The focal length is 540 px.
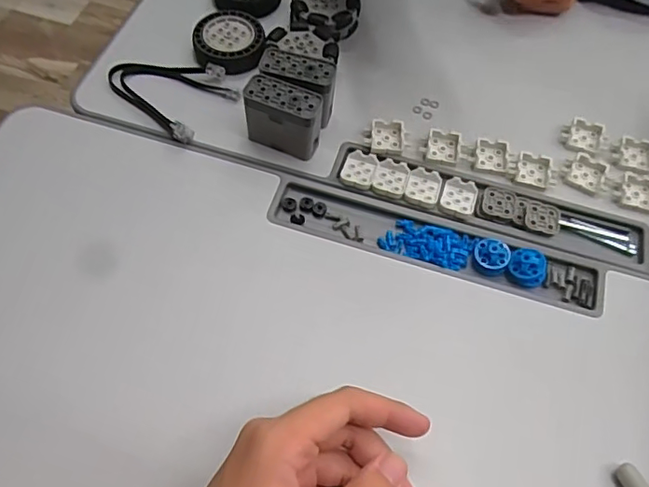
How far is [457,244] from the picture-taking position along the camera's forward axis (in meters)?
0.391

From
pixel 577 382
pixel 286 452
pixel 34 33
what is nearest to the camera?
pixel 286 452

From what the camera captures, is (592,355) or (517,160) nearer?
(592,355)

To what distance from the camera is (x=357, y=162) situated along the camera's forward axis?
1.385ft

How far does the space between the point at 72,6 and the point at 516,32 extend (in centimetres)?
122.7

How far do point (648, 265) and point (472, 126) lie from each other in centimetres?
16.8

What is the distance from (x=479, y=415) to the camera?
1.107 ft

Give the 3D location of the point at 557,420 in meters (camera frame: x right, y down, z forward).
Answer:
(0.144, 0.110, 0.337)

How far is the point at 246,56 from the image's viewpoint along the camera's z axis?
451mm

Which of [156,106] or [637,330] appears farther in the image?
[156,106]

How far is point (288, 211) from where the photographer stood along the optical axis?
401 millimetres

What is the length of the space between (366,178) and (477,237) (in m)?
0.093

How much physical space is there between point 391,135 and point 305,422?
0.246m

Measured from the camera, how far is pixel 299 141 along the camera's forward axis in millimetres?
399

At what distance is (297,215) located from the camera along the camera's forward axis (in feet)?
1.302

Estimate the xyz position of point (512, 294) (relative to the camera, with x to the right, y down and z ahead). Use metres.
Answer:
(0.131, 0.036, 0.380)

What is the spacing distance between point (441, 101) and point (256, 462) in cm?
33.2

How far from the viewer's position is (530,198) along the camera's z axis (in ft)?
1.348

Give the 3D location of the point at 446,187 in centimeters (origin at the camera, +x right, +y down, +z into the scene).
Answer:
(9.3, -4.2, 41.6)

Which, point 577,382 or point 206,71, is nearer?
point 577,382

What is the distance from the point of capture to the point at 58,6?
52.36 inches

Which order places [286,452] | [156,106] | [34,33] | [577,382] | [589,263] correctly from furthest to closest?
[34,33], [156,106], [589,263], [577,382], [286,452]

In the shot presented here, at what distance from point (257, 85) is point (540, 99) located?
0.811 feet
